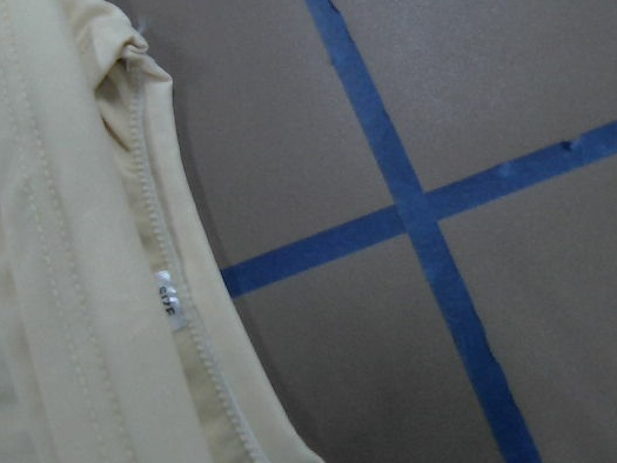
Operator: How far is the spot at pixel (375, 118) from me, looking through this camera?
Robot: 182 millimetres.
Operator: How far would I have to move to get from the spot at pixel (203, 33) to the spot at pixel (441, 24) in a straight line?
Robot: 84 millimetres.
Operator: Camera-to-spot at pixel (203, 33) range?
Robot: 195 millimetres.
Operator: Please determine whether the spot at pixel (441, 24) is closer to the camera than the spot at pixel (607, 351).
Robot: No.
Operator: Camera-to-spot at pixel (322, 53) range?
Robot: 189 millimetres.
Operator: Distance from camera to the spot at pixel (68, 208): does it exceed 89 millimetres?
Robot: Yes.
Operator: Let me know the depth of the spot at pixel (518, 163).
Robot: 174 millimetres.
